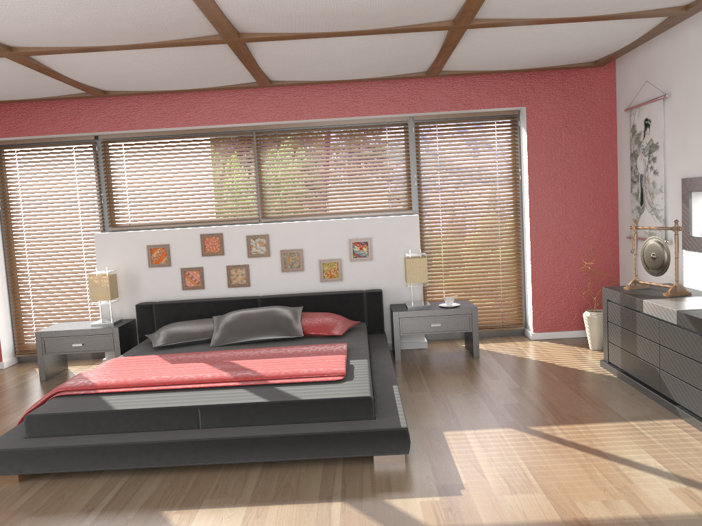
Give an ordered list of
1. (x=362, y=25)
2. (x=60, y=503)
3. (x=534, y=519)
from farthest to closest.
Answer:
(x=362, y=25), (x=60, y=503), (x=534, y=519)

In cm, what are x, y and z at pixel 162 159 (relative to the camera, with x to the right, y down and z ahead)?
(-174, -96, 561)

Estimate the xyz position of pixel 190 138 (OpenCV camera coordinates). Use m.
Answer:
(-1.49, -1.16, 5.66)

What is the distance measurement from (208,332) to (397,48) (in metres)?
2.55

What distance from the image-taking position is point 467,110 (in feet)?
17.8

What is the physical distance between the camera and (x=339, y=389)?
3338 mm

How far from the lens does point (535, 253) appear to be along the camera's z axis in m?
5.50

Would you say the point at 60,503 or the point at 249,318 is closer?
the point at 60,503

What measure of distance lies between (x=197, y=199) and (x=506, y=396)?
3351 millimetres

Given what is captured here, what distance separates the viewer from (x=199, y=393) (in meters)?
3.41

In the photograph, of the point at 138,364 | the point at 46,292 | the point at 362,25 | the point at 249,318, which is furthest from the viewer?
the point at 46,292

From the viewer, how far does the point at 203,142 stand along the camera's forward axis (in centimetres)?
567

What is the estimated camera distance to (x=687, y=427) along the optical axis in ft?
10.9

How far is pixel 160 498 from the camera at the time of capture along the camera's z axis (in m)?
2.84

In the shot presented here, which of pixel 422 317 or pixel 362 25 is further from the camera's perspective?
pixel 422 317

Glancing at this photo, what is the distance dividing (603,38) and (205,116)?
3.28 m

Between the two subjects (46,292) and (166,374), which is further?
(46,292)

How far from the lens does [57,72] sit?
428 centimetres

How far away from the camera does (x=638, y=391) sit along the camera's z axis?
3961 millimetres

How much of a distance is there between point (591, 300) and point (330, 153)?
2.73 meters

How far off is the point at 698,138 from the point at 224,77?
135 inches

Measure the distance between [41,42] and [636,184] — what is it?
4481 mm

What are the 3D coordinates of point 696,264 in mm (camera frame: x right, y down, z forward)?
(2415, 7, 4253)
